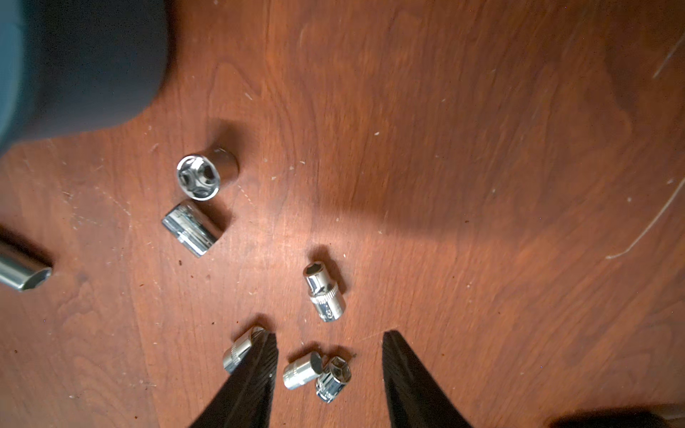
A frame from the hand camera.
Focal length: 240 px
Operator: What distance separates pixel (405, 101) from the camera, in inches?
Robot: Pixel (405, 101) sits about 4.2 inches away.
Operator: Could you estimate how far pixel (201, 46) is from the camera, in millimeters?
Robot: Its depth is about 103 millimeters.
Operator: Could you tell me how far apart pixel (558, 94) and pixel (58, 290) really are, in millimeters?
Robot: Roughly 298 millimeters.
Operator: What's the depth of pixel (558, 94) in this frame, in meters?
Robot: It's roughly 0.103 meters from the lens.
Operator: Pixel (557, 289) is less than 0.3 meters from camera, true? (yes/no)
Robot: yes
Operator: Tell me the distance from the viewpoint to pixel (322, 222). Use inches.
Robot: Depth: 5.1 inches.
